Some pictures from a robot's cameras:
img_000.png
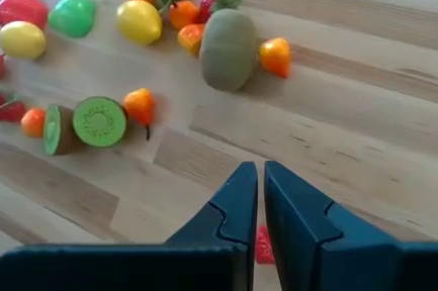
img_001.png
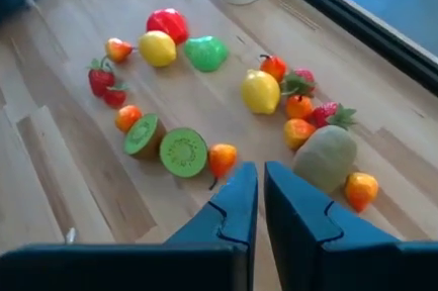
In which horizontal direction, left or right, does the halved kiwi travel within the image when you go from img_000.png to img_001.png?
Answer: right
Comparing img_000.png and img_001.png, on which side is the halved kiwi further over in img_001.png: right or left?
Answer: right
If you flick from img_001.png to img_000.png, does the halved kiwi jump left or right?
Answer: left
